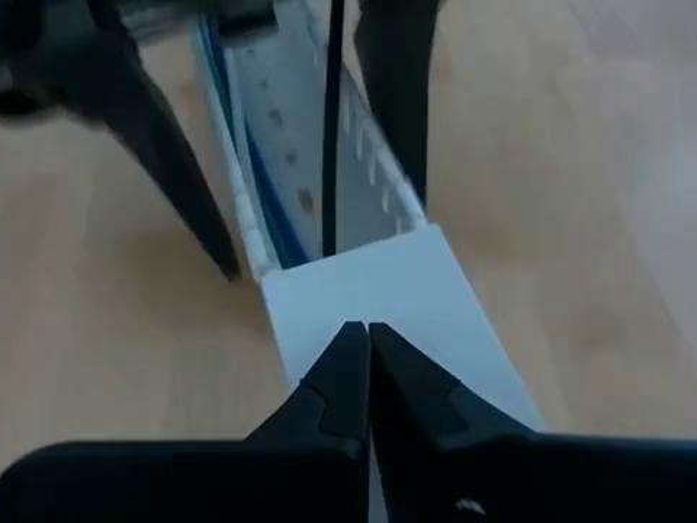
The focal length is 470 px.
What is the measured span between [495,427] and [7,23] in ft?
0.47

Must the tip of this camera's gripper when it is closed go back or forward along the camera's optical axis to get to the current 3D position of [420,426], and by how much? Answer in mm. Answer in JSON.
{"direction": "back", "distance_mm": 44}

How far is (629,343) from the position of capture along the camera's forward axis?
15.7cm

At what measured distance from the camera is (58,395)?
0.509 feet

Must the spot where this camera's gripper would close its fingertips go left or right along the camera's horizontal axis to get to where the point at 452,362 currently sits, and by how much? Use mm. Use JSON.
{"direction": "right", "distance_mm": 20}

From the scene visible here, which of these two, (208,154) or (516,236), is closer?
(516,236)

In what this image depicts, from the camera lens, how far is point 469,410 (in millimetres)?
67

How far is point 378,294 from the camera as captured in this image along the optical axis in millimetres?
118

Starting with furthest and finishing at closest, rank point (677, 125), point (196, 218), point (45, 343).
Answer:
point (677, 125), point (45, 343), point (196, 218)

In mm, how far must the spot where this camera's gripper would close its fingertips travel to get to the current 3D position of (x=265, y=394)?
59

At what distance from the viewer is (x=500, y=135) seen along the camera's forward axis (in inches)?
7.82

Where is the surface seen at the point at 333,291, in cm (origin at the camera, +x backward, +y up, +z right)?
(-11.9, -0.7, -0.4)

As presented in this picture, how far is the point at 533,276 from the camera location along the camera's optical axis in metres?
0.17

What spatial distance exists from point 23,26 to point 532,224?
6.69 inches

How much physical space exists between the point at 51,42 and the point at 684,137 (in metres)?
0.22

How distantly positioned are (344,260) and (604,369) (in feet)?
0.31

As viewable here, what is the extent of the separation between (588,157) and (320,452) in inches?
7.55

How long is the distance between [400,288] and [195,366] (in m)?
0.08

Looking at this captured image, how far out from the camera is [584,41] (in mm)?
222

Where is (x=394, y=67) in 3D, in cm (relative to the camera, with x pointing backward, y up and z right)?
(-13.9, 5.6, 1.3)

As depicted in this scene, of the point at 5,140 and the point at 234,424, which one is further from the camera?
the point at 5,140

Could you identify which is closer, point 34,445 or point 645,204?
point 34,445

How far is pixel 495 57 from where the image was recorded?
22.0 centimetres

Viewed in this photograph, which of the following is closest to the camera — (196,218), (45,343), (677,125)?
(196,218)

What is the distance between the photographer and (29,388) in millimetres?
157

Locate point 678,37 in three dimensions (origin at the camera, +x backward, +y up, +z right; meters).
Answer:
(-0.220, 0.100, 0.147)

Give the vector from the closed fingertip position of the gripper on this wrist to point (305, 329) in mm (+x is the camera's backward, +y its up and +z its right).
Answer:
(-6, 3, -14)
